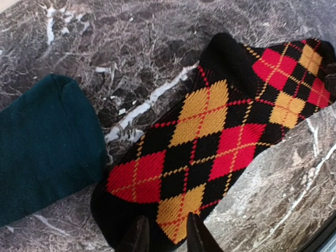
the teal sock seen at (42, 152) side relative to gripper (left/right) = left
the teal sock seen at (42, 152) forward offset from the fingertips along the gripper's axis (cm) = 2.7
